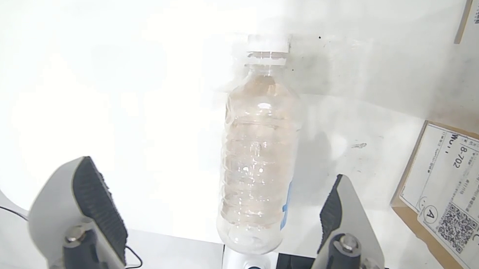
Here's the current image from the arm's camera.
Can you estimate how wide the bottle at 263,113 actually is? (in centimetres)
That'd be about 5.8 centimetres.
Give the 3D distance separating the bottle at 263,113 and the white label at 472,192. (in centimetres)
Around 16.2 centimetres.
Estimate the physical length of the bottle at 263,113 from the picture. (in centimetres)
I'd guess 17.3 centimetres.
